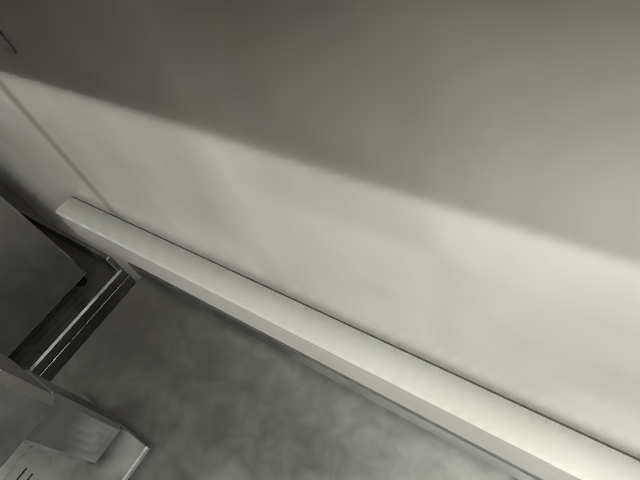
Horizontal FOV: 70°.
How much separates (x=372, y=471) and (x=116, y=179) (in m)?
0.604

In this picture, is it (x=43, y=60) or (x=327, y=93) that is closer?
(x=327, y=93)

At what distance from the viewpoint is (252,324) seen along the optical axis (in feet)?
2.297

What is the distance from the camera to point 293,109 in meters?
0.316

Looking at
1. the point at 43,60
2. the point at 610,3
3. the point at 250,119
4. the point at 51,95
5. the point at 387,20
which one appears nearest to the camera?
the point at 610,3

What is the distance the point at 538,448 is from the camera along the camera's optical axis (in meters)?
0.469

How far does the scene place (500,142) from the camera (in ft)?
0.799

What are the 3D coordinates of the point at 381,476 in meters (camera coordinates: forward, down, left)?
(0.735, 0.381, -0.099)

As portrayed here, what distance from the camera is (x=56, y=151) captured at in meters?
0.706

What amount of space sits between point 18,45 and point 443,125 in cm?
46.5

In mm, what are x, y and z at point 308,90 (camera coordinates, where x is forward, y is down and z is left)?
(292, -96, 7)

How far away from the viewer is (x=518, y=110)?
223 mm

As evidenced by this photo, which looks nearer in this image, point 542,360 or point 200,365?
point 542,360

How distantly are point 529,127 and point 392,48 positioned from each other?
0.261 feet

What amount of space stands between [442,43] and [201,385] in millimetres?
828

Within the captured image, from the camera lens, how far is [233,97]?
34.3 centimetres

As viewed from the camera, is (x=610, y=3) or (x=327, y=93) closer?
(x=610, y=3)

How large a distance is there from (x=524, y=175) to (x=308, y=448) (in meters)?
0.674

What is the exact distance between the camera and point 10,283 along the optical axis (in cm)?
104.0

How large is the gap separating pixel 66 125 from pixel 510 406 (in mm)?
636

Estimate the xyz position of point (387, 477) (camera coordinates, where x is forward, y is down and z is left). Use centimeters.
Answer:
(73.2, 38.2, -10.8)

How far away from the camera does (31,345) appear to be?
1.140 m

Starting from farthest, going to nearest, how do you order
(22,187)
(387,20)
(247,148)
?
(22,187) > (247,148) > (387,20)
